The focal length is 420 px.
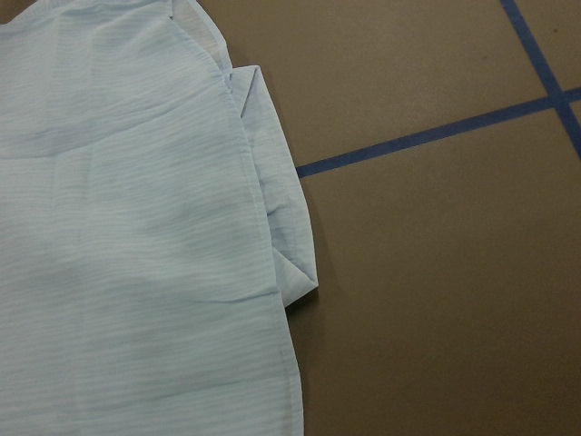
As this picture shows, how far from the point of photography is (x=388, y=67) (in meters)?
0.337

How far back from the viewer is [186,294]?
305mm

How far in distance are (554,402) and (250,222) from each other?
22.0 cm

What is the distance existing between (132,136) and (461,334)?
30.6cm

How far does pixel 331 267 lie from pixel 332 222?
0.107ft

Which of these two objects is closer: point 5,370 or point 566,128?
point 566,128

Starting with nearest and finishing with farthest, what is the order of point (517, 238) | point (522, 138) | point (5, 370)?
point (517, 238)
point (522, 138)
point (5, 370)

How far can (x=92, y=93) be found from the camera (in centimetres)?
40.2

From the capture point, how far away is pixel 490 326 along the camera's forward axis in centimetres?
25.7

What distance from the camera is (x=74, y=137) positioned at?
386mm

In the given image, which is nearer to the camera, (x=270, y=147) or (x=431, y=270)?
(x=431, y=270)

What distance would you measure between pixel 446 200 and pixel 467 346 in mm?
97

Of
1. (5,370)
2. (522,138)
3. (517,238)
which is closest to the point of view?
(517,238)

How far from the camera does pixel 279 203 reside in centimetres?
31.3

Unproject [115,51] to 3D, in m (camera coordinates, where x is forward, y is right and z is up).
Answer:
(0.415, -0.174, 0.163)

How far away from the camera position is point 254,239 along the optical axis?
0.308m

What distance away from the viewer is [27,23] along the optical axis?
0.460 m

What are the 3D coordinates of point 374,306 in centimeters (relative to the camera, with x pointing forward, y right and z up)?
(27.6, 5.4, -5.9)

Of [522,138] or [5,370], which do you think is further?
[5,370]

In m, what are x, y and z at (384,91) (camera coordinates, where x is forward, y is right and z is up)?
(0.331, 0.073, 0.099)

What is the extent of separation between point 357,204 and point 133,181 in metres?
0.188

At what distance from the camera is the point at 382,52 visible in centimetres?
34.3

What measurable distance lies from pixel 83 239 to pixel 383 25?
30.3cm
